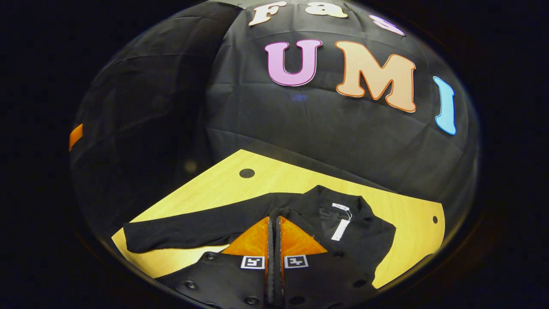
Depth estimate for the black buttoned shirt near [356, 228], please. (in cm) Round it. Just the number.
28
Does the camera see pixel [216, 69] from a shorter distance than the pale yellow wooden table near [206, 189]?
no
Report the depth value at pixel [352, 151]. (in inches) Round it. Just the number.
22
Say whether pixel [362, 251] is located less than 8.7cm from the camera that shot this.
no
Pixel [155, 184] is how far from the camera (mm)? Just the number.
741
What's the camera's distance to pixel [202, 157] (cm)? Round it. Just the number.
105
